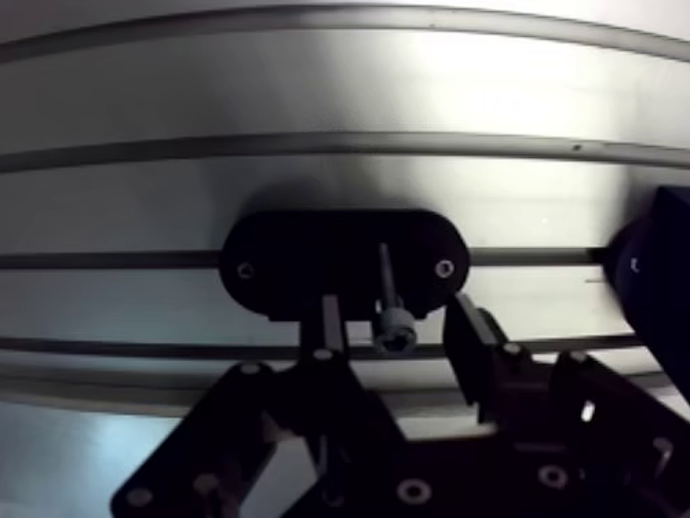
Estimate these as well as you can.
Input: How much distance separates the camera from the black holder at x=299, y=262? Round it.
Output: Around 21 centimeters.
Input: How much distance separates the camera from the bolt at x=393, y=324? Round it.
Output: Around 17 centimeters.
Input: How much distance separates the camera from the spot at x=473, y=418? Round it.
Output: Around 25 centimeters.
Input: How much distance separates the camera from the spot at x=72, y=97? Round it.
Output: Around 19 centimeters.
